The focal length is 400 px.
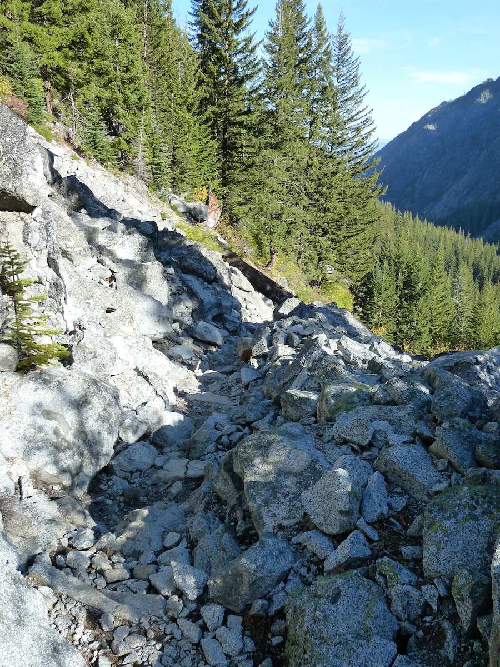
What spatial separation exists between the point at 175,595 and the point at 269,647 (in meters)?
0.96

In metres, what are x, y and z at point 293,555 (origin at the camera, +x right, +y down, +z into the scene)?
(0.40, 2.03, 3.67)

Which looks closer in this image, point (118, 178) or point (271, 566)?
point (271, 566)

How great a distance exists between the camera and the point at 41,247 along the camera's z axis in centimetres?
798

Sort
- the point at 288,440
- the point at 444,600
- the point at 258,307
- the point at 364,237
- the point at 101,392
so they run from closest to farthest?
the point at 444,600
the point at 288,440
the point at 101,392
the point at 258,307
the point at 364,237

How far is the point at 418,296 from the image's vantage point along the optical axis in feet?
117

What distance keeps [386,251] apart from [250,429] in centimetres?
3625

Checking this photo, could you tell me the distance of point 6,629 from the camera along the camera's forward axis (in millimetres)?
2816

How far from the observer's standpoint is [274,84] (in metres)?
23.8

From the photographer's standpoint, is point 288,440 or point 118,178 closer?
point 288,440

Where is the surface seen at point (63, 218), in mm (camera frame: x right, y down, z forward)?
(-4709, -2912, 10156)

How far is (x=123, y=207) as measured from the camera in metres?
16.3

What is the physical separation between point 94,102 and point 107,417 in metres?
22.8

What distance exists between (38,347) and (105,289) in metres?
3.75

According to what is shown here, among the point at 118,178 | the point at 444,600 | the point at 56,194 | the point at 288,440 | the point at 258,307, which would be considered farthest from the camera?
the point at 118,178

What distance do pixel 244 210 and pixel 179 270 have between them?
12.5 meters

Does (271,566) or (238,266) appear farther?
(238,266)

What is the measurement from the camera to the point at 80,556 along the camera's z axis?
4.03 metres

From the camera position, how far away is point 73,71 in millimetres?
23688

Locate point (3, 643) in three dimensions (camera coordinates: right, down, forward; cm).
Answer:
(-167, 210, 272)

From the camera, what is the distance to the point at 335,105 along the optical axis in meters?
29.0

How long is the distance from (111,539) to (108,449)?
1697mm

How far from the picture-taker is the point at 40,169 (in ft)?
29.2
